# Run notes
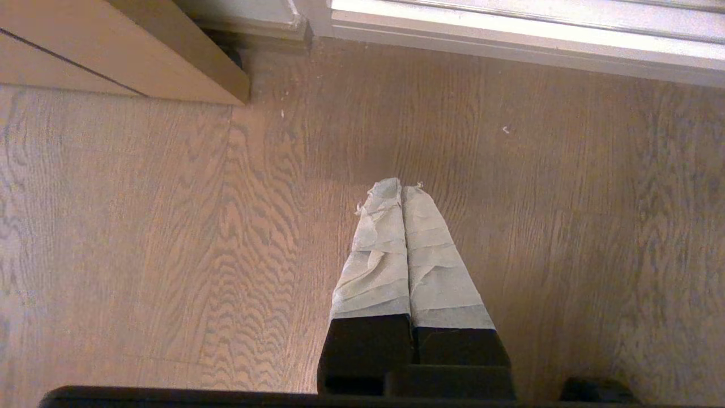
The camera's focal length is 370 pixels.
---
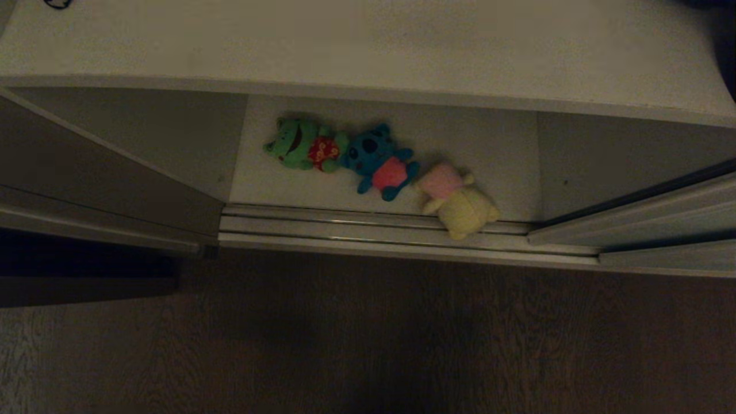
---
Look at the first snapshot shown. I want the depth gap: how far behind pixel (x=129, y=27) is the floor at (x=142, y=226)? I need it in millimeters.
316
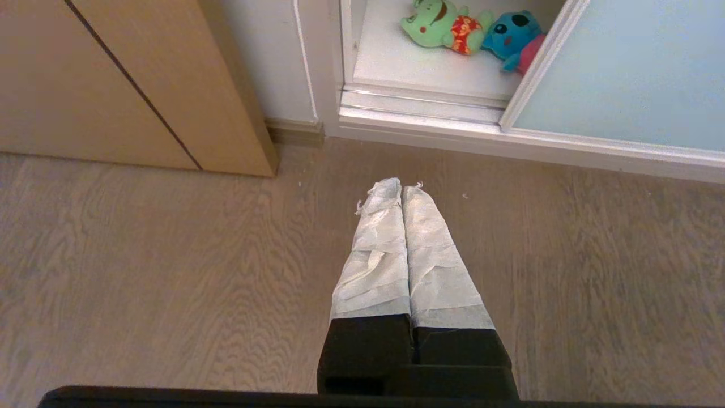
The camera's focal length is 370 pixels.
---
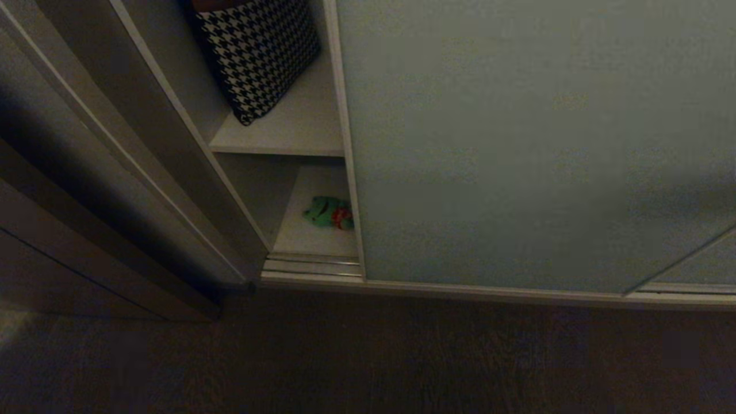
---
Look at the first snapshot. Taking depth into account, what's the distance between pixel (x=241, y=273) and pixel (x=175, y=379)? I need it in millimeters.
218
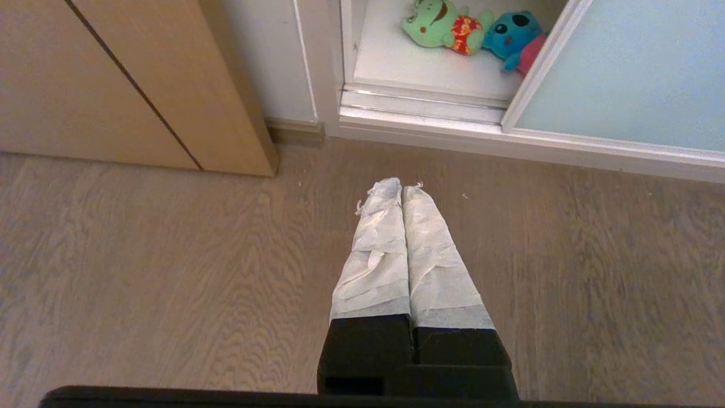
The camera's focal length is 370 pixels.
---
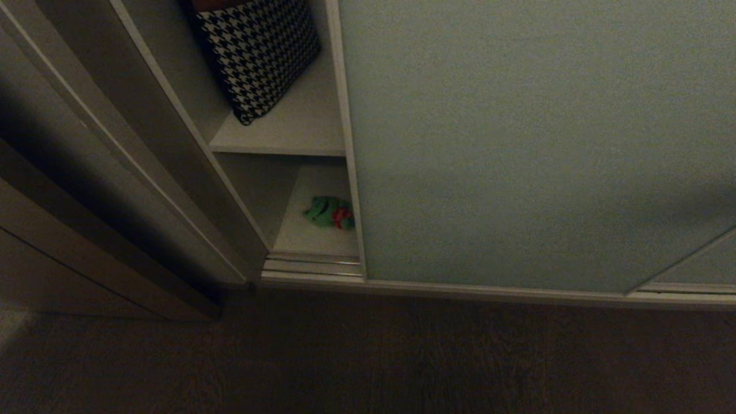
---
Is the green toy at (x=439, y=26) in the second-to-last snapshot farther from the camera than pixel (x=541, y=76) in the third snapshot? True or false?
true
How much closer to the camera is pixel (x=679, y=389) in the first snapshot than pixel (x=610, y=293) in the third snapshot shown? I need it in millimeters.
127
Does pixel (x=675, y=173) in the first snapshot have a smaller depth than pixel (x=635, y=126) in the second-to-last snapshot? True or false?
true
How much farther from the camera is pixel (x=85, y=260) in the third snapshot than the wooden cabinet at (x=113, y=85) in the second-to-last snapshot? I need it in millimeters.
199
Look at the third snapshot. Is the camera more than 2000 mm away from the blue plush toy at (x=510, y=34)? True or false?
false
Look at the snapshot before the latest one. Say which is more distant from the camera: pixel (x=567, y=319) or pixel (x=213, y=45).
pixel (x=567, y=319)
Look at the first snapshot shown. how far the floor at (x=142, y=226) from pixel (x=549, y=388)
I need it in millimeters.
742
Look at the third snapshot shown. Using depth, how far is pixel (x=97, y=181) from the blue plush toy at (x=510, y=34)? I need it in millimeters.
981
